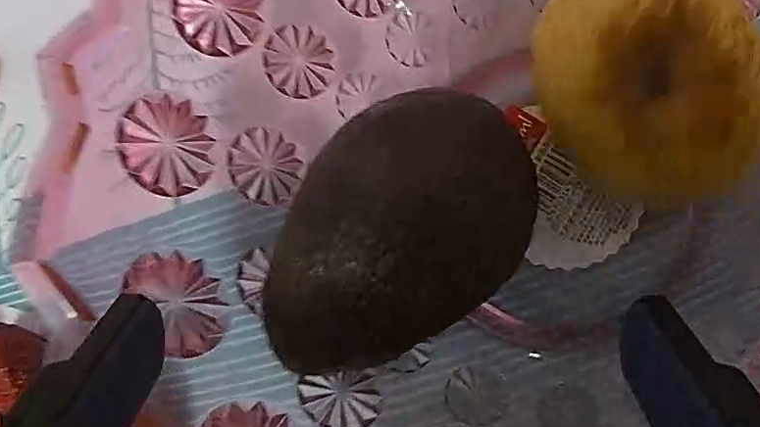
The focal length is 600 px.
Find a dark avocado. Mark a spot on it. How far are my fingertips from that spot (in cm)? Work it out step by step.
Where the fingertips would meet: pixel (383, 295), depth: about 13.1 cm
Dark avocado: pixel (413, 214), depth: about 12.7 cm
Ahead = object depth - fingertip depth = 12.7 - 13.1 = -0.4 cm
Right of the fingertips: about 0.6 cm
Down from the fingertips: about -1.8 cm
Distance = sqrt(ahead^2 + right^2 + down^2) = sqrt((-0.4)^2 + 0.6^2 + (-1.8)^2) = 1.9 cm
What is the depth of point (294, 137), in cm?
17.6
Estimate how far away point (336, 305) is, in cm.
12.5
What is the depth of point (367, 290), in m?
0.12
